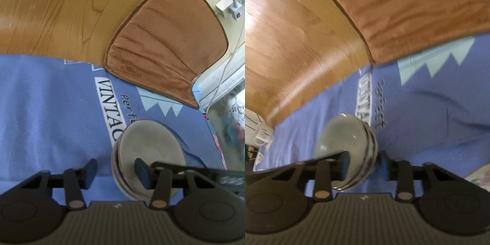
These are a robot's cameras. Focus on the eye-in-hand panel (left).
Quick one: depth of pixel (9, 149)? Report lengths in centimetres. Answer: I'd say 11.4 centimetres.
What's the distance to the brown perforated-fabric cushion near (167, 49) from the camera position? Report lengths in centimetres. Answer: It's roughly 34.0 centimetres from the lens.
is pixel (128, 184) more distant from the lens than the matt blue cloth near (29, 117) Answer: Nope
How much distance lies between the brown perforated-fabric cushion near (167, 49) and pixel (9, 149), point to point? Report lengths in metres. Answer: About 0.408 metres, straight-line.
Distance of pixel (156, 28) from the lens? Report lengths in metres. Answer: 0.275 metres from the camera.
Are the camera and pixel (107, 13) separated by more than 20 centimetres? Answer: Yep
